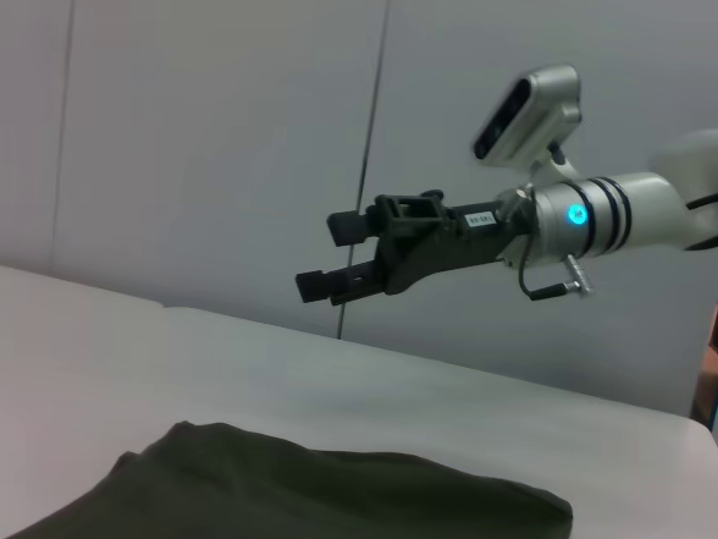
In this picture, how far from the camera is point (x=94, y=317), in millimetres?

Looks like 790 mm.

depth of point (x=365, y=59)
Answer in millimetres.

840 mm or so.

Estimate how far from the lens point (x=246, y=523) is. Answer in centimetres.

The camera is 39.6 cm from point (x=246, y=523).

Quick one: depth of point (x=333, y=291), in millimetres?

Point (x=333, y=291) sits about 409 mm away.

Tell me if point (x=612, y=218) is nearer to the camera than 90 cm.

Yep

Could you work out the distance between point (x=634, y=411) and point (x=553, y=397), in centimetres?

8.0 cm or so.

